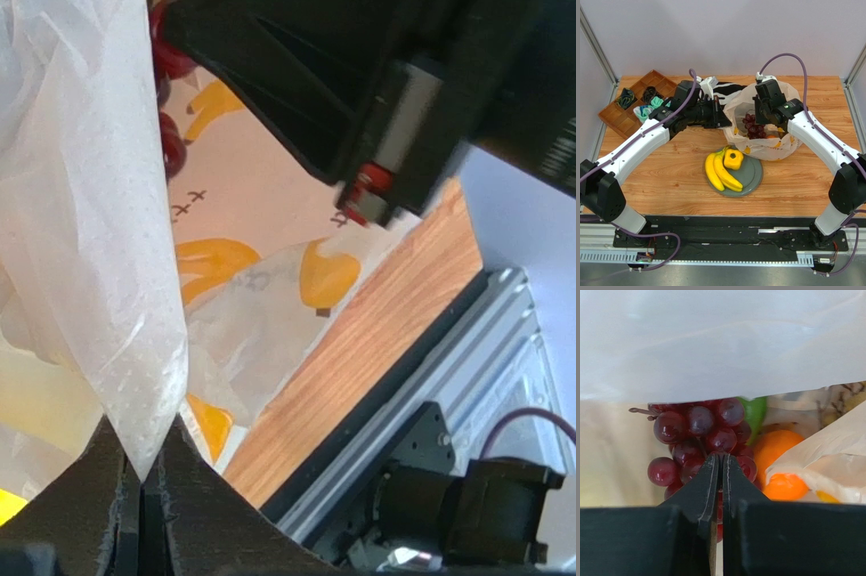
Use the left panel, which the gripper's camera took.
- point (562, 414) vs point (340, 350) farther: Point (562, 414).
- point (340, 350) / point (562, 414) distance: 15.8 inches.
- range to point (483, 51): 6.3 inches.
- straight-line distance point (483, 51) to point (326, 167): 2.5 inches.
- depth difference (point (317, 506) farther than point (296, 109)): 13.2 inches.
- point (326, 167) z-depth: 8.5 inches.
